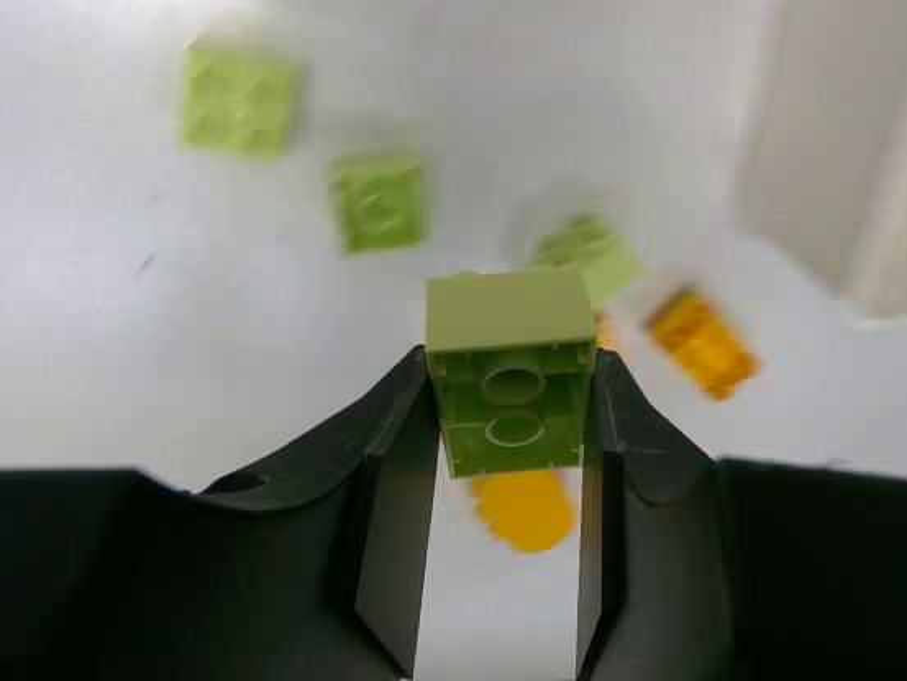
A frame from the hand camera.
Operator: Is the green brick near column 378, row 189 small enough across to fit a 7 cm opening? Answer yes or no.
Robot: yes
Operator: What's the distance from my viewpoint to the green brick near column 378, row 189 (centimetres)?
Robot: From the viewpoint of this photo, the green brick near column 378, row 189 is 22.8 cm away.
Operator: please estimate depth for the lime-green brick near column 512, row 337
Report lengths in centimetres.
Robot: The estimated depth of the lime-green brick near column 512, row 337 from the camera is 12.1 cm.
Operator: In this image, is the lime-green brick near column 512, row 337 narrower than 2 cm? Answer yes or no.
Robot: no
